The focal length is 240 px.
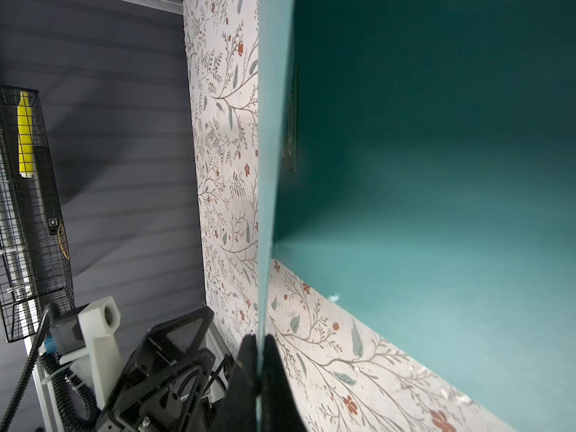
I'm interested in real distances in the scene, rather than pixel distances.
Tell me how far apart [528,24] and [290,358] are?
33.5 cm

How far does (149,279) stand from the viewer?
60.5cm

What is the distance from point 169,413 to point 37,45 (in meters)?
0.64

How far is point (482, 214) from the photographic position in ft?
0.44

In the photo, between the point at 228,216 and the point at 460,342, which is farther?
the point at 228,216

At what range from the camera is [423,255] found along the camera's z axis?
161 millimetres

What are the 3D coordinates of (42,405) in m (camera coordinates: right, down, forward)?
(-0.550, 0.399, 0.488)

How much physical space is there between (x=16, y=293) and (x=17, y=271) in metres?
0.04

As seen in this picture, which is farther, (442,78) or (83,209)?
(83,209)

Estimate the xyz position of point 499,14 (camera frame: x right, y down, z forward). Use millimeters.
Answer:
(93, -84, 118)

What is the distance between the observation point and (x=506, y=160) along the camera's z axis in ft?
0.41

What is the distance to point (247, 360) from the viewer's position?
0.08 metres

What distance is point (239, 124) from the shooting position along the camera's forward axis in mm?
347

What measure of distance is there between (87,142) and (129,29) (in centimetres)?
24.9

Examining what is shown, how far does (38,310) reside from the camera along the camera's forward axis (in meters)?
0.45

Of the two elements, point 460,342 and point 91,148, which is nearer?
point 460,342

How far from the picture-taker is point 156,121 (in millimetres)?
547

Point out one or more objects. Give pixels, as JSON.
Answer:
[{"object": "narrow clip bar", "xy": [290, 126]}, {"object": "folder", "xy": [451, 224]}]
